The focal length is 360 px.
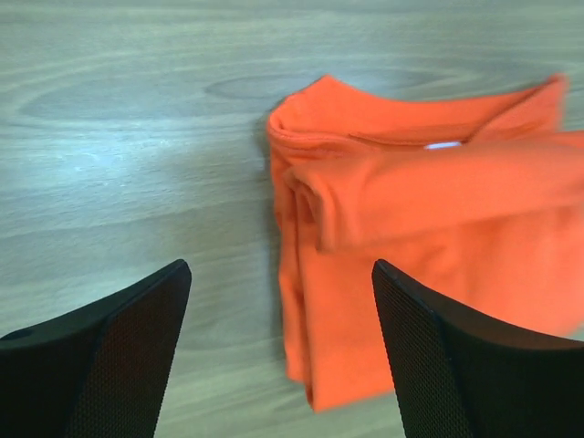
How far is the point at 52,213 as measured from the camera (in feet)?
0.643

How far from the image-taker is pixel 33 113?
0.186 m

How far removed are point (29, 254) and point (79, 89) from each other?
3.72 inches

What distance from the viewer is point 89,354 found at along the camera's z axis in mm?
79

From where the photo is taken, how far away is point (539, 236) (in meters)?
0.253

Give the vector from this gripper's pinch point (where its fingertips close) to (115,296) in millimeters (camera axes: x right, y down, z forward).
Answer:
(-46, 3, -45)

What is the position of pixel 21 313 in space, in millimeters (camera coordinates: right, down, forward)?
(-155, 51, 200)

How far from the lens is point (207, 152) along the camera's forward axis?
0.692ft

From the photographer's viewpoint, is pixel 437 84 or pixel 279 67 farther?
pixel 437 84

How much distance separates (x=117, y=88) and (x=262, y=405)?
0.723ft

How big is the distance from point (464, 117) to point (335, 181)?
0.133 metres

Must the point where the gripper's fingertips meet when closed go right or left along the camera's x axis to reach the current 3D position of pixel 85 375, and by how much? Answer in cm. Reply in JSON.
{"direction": "left", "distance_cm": 3.9}

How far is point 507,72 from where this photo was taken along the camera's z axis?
252 millimetres

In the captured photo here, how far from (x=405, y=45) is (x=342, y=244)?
146 millimetres

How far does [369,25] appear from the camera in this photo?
22.3cm

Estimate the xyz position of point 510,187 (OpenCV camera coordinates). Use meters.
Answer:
(0.121, -0.020, 0.198)

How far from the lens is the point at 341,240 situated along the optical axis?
175 mm

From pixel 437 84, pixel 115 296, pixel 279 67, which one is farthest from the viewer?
pixel 437 84

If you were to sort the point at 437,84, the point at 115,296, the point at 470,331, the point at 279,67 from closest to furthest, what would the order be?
the point at 470,331 → the point at 115,296 → the point at 279,67 → the point at 437,84

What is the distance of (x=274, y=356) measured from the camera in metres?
0.243

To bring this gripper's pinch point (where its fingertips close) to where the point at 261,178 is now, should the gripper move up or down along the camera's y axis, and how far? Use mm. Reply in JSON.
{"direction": "up", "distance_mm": 47}

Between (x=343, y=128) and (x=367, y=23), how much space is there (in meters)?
0.067

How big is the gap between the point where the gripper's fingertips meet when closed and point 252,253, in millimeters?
81

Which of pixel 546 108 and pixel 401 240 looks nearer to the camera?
pixel 401 240

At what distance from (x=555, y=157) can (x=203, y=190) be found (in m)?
0.209

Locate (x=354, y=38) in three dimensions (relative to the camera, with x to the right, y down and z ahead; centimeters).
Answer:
(3.8, -11.5, 22.2)
